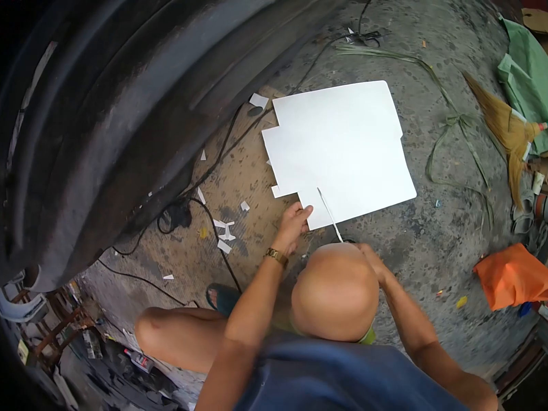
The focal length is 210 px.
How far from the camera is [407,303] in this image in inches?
13.43

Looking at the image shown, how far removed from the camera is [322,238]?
0.605 m

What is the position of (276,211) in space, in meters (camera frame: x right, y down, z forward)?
(0.008, 0.016, 0.600)

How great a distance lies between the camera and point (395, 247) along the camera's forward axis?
1.931 ft

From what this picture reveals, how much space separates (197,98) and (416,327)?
0.545 metres

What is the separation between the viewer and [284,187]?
51.3cm

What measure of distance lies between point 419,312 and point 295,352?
0.270 m

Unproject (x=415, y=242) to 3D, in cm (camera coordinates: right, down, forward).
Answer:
(46.7, 12.2, 57.7)

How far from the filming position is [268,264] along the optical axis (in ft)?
1.351

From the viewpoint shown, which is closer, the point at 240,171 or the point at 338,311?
the point at 338,311

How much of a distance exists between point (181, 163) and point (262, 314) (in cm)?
38.9

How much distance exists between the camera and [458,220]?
0.540 meters

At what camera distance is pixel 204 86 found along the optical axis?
0.220 metres

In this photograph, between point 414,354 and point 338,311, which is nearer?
point 338,311

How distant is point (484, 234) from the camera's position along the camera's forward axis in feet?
1.703

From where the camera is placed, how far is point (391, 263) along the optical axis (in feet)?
1.984

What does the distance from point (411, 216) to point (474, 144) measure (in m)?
0.381

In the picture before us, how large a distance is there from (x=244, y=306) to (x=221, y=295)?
0.328 m

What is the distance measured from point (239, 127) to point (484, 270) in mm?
1076

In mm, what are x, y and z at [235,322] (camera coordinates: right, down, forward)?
(-73, 205, 325)

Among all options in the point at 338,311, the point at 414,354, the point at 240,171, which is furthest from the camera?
the point at 240,171

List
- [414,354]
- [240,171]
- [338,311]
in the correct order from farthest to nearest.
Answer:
1. [240,171]
2. [414,354]
3. [338,311]
